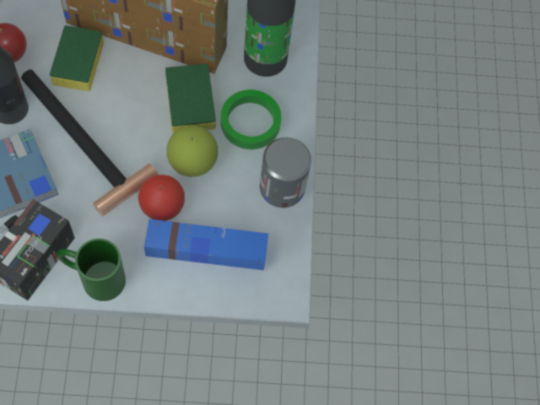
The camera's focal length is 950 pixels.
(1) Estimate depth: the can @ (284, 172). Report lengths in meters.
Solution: Approximately 1.43 m
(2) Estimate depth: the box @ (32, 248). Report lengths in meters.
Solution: Approximately 1.39 m
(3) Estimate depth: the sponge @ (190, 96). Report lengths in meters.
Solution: Approximately 1.56 m
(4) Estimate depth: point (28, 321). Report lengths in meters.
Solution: Approximately 2.28 m
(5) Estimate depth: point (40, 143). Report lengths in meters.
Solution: Approximately 1.54 m
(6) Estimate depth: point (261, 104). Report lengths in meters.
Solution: Approximately 1.59 m
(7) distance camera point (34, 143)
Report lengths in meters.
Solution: Approximately 1.52 m
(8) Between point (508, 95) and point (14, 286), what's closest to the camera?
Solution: Point (14, 286)
